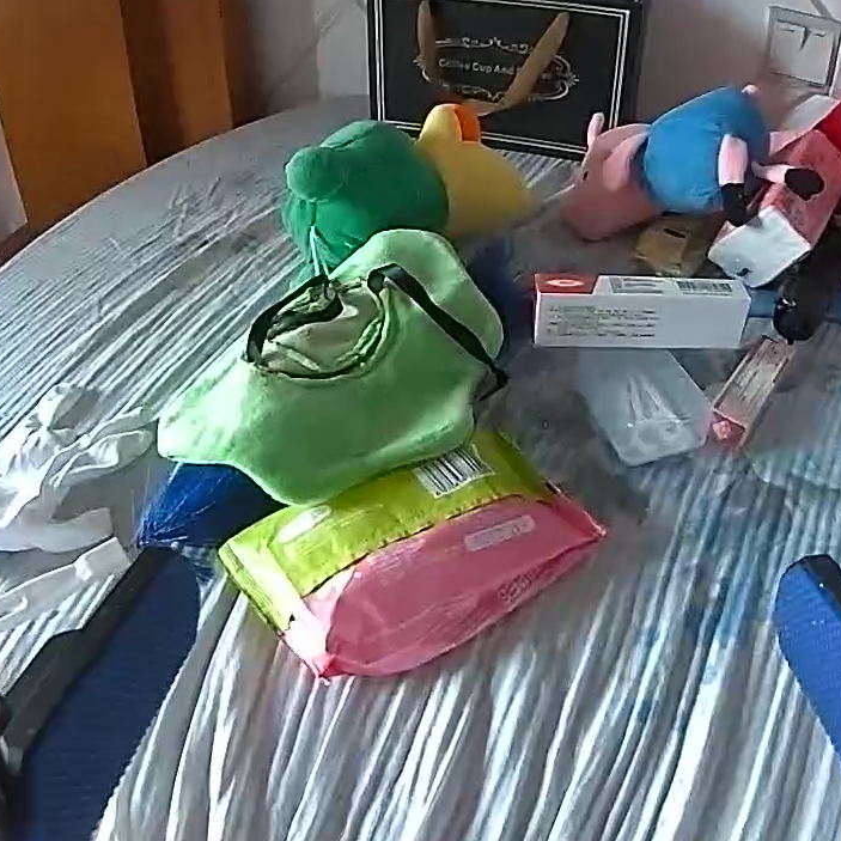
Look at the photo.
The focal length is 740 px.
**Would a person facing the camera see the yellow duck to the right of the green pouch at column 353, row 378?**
no

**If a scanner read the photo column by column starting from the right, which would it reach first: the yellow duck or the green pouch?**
the yellow duck

